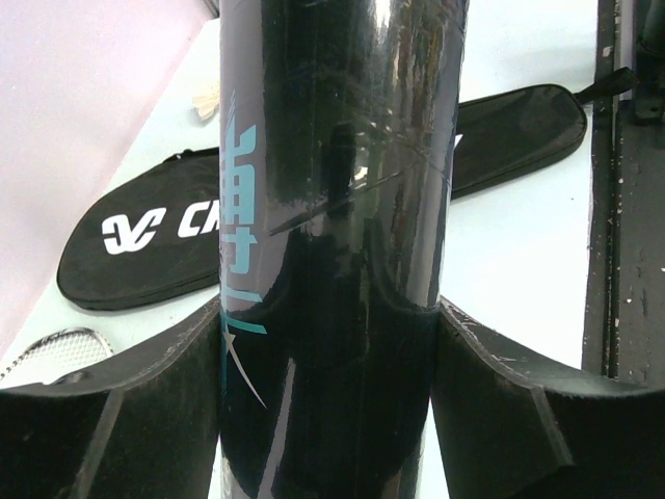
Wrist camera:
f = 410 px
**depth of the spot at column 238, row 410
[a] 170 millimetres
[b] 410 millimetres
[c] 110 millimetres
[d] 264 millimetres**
c

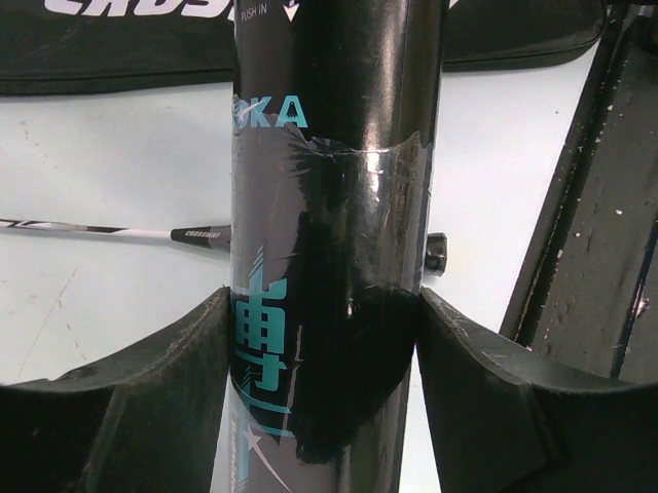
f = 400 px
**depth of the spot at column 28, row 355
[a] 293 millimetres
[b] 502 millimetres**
a

